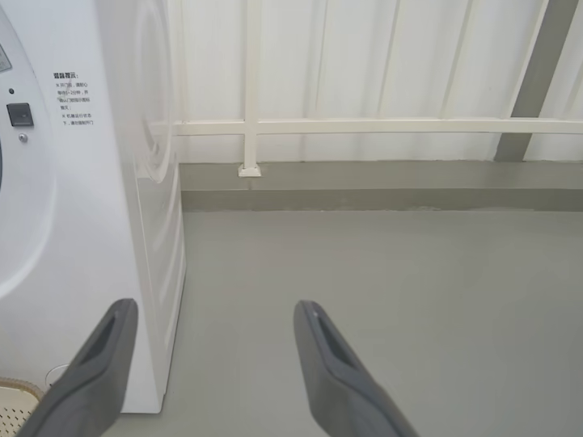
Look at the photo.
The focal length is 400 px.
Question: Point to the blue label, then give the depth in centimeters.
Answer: I don't see the blue label anywhere in the frame.

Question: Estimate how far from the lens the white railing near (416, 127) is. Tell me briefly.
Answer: Depth: 122.4 centimeters.

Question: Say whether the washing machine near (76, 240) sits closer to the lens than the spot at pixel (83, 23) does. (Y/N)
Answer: N

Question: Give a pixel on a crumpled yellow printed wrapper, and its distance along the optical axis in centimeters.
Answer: I don't see any crumpled yellow printed wrapper in this image.

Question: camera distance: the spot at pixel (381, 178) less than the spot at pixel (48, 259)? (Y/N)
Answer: N

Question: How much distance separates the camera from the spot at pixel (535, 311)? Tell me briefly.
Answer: Somewhere near 83.6 centimeters.

